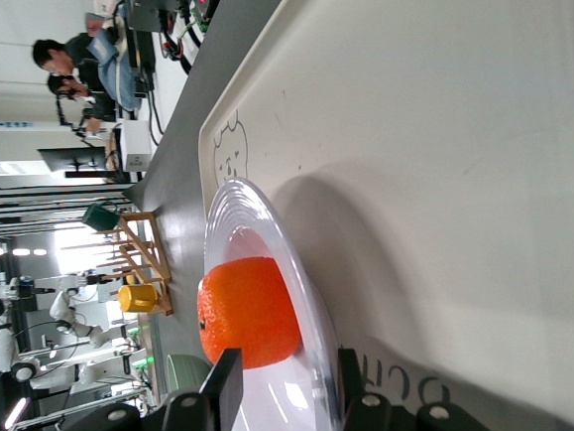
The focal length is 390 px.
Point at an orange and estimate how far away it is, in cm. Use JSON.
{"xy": [244, 303], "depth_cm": 20.9}
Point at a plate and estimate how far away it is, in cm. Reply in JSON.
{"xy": [286, 427], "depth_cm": 26.3}
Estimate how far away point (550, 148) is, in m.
0.098
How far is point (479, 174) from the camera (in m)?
0.118
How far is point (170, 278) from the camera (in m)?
0.859
